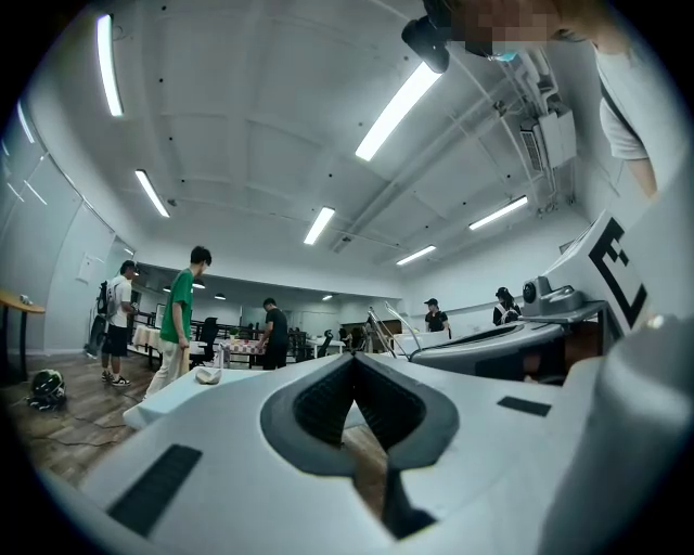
The point at (x=252, y=201) is less than 17 feet from camera, true?

yep

is the point at (x=399, y=167) behind the point at (x=318, y=204) depth-wise

nope

So how far away from us is the point at (x=347, y=126) in this picture?

approx. 5.8 feet

I'd like the distance from the camera to the point at (x=440, y=248).

approx. 13.9 feet

What depth does the camera see the point at (x=475, y=265) at?

approx. 11.9 feet

Distance of the point at (x=399, y=167) relative to the point at (x=347, y=126)?

approx. 3.3 feet

For the log: distance between the point at (x=252, y=201) and the point at (x=475, y=265)?

approx. 18.2 feet

